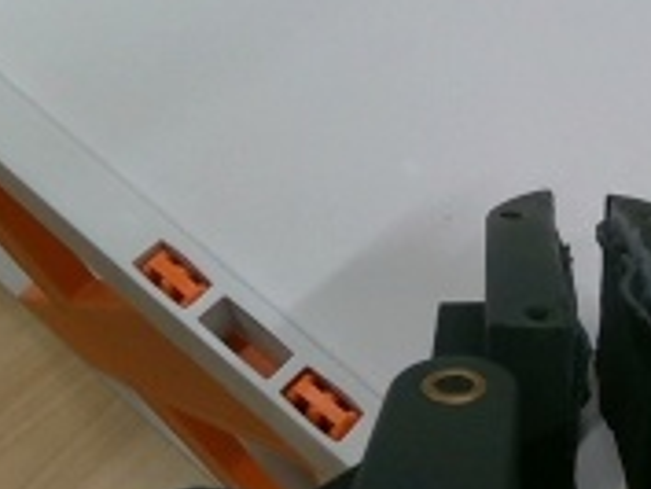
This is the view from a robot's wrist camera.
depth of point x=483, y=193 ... 4.1 inches
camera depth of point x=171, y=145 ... 4.9 inches
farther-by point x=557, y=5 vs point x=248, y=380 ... 1.3 inches
